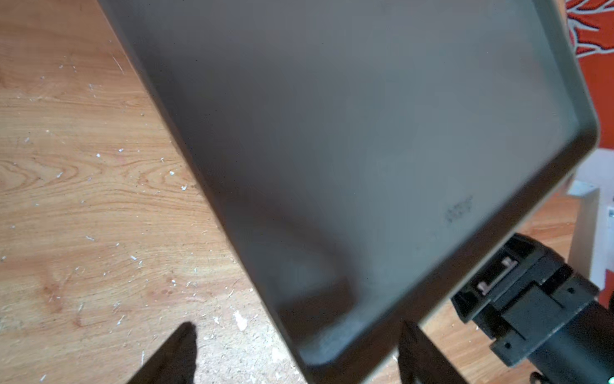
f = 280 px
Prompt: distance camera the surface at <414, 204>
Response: 112 mm

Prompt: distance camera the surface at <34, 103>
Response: 231 mm

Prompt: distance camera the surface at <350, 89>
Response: 103 mm

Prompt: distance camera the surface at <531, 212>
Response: 140 mm

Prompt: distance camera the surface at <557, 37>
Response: 151 mm

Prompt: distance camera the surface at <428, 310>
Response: 110 mm

